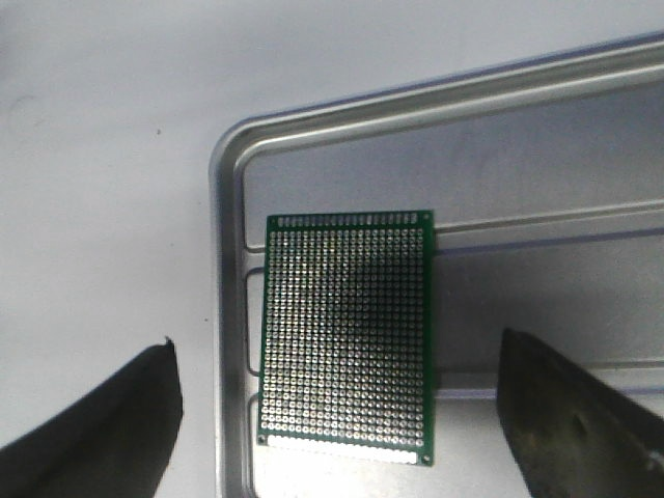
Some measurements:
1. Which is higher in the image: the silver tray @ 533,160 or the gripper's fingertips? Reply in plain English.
The silver tray @ 533,160 is higher in the image.
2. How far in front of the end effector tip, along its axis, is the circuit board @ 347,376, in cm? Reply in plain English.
For the fingertips to be even with the circuit board @ 347,376, the arm must advance 4.8 cm.
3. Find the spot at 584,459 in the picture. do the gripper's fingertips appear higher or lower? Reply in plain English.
The gripper's fingertips are higher in the picture.
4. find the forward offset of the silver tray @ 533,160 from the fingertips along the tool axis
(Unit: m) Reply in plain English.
Along where the gripper points, the separation between its tips and the silver tray @ 533,160 is 0.067 m.
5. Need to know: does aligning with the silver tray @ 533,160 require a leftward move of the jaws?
No.
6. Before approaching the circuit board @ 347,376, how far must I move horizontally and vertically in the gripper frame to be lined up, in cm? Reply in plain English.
To center the circuit board @ 347,376 on the tool axis, the gripper moves 0.3 cm right and 3.4 cm down.
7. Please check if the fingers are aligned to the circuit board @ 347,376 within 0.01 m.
No.
